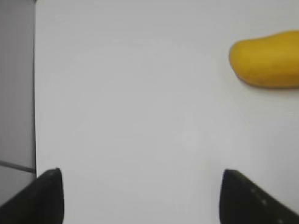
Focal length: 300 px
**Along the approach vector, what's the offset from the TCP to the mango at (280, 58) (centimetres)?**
22.0

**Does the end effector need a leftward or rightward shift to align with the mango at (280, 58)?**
right

